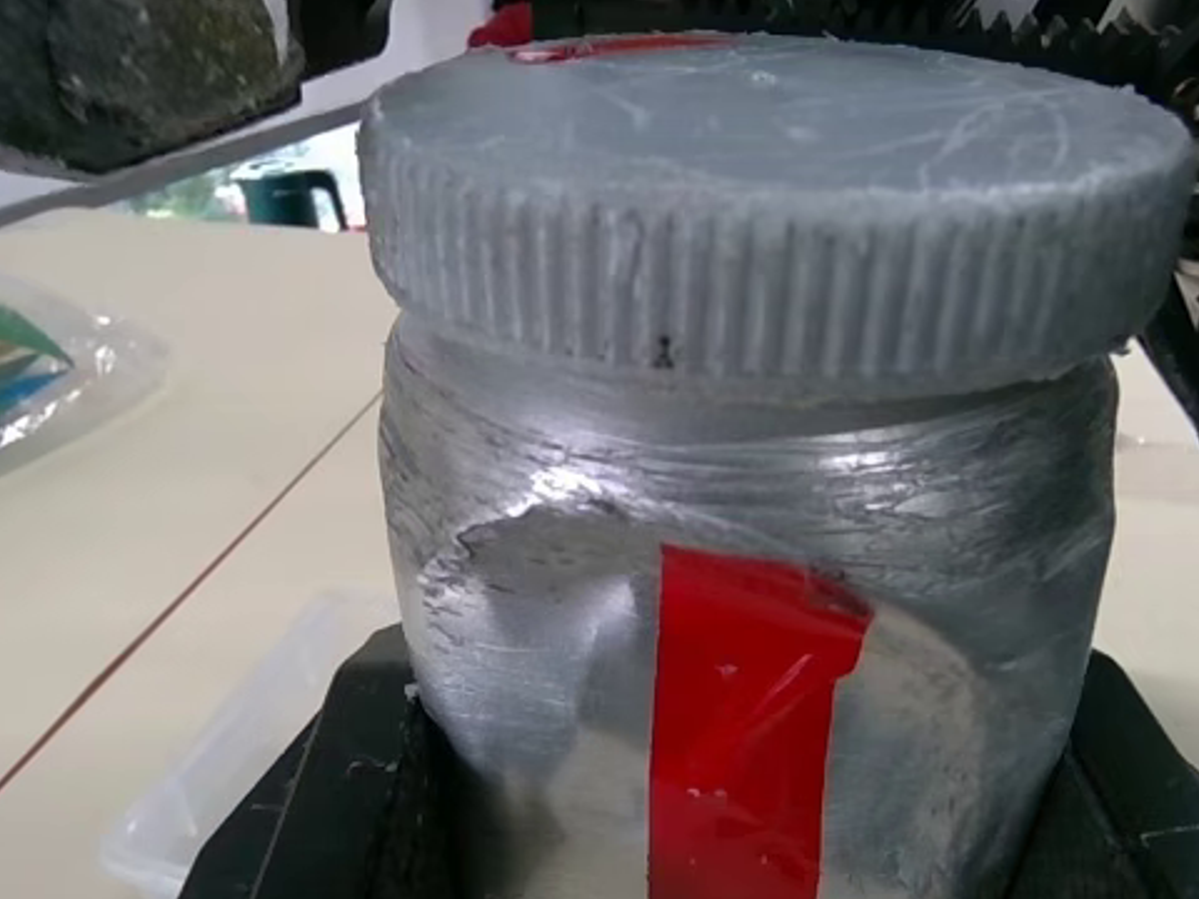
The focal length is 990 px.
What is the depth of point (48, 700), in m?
0.277
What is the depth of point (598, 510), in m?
0.057
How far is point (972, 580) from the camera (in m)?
0.058
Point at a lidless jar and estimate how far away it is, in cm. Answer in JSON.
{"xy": [863, 598], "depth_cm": 5.7}
